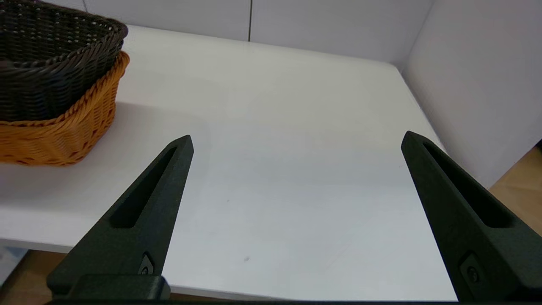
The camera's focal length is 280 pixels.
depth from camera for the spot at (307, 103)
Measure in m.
about 0.585 metres

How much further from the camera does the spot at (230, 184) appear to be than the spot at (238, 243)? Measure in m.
about 0.067 metres

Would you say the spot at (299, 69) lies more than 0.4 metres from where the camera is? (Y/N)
Y

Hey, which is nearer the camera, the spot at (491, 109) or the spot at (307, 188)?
the spot at (307, 188)

